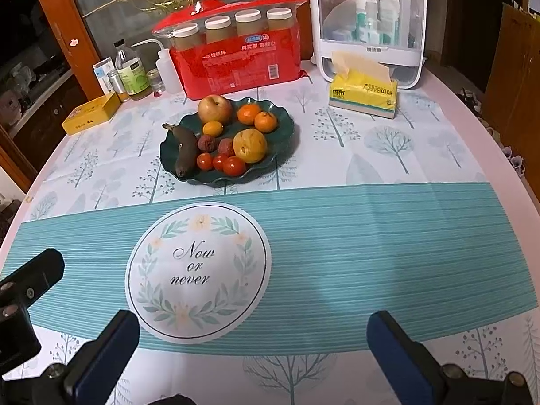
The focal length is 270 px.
The span of the big yellow-orange round fruit at (248, 143) from edge to edge is 5.0 cm.
From where the picture was taken, the red-yellow apple is about 45.7 cm away.
